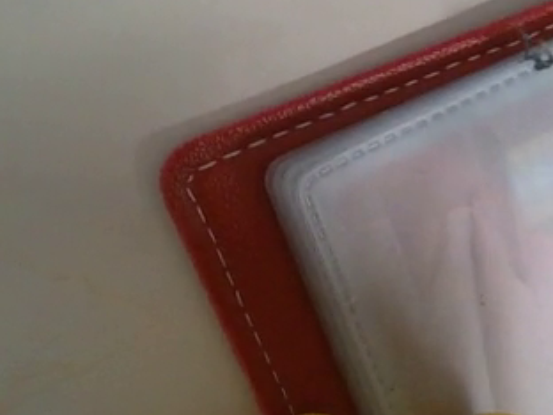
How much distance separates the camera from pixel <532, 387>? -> 9.5 cm
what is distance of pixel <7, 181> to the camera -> 8.0 cm
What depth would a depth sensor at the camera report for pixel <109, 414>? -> 8.9 cm
